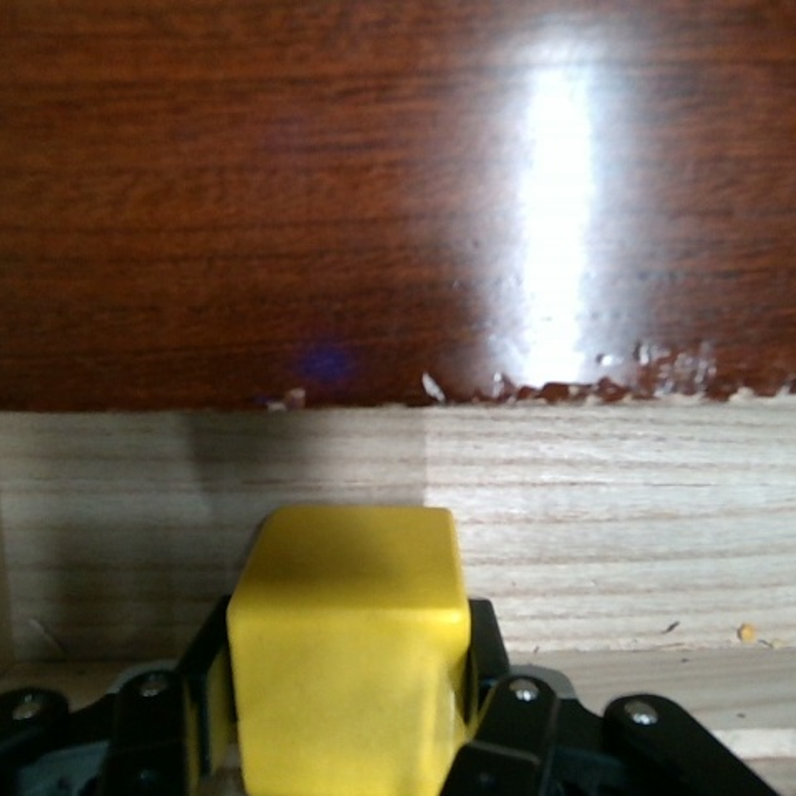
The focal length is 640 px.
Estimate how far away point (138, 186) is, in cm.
9.4
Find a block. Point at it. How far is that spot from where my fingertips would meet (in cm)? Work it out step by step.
Where the fingertips would meet: pixel (359, 634), depth ≈ 16.4 cm
Block: pixel (349, 655), depth ≈ 13.5 cm
Forward = object depth - fingertip depth = 13.5 - 16.4 = -2.9 cm
Right of the fingertips ≈ 0.0 cm
Down from the fingertips ≈ -0.6 cm
Total distance = sqrt(forward^2 + right^2 + down^2) = sqrt((-2.9)^2 + 0.0^2 + (-0.6)^2) = 3.0 cm
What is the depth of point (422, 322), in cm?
9.8
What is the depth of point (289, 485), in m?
0.190
